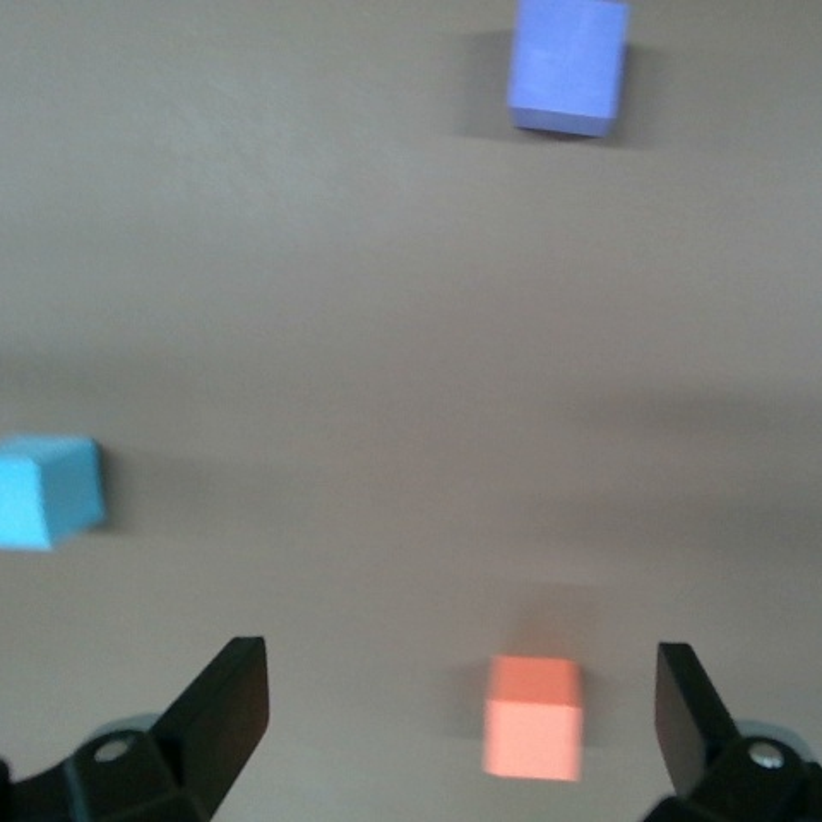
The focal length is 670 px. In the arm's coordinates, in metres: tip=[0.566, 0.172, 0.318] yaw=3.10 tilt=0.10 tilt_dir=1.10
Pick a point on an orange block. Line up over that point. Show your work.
Orange block: pixel (531, 706)
Spot straight below the gripper: (510, 403)
Error right in the picture ~ 0.014 m
Error up in the picture ~ -0.213 m
Picture right, in the arm's axes = (cos(yaw), sin(yaw)) = (cos(3.10), sin(3.10)) = (-0.999, 0.042)
Picture up, in the arm's axes = (-sin(yaw), cos(yaw)) = (-0.042, -0.999)
Move = error right * picture right + error up * picture up = 0.014 * (-0.999, 0.042) + (-0.213) * (-0.042, -0.999) = (-0.005, 0.213) m
Target = tip + move = (0.566, 0.172) + (-0.005, 0.213) = (0.561, 0.385) m
Length of the move = sqrt((-0.005)**2 + 0.213**2) = 0.213 m
Lined up to begin with (within 0.02 m)? 0.213 >= 0.02, so no
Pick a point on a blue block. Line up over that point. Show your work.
Blue block: pixel (29, 488)
Spot straight below the gripper: (510, 403)
Error right in the picture ~ -0.322 m
Error up in the picture ~ -0.043 m
Picture right, in the arm's axes = (cos(yaw), sin(yaw)) = (cos(3.10), sin(3.10)) = (-0.999, 0.042)
Picture up, in the arm's axes = (-sin(yaw), cos(yaw)) = (-0.042, -0.999)
Move = error right * picture right + error up * picture up = -0.322 * (-0.999, 0.042) + (-0.043) * (-0.042, -0.999) = (0.323, 0.029) m
Target = tip + move = (0.566, 0.172) + (0.323, 0.029) = (0.889, 0.201) m
Length of the move = sqrt(0.323**2 + 0.029**2) = 0.324 m
Lined up to begin with (within 0.02 m)? 0.324 >= 0.02, so no
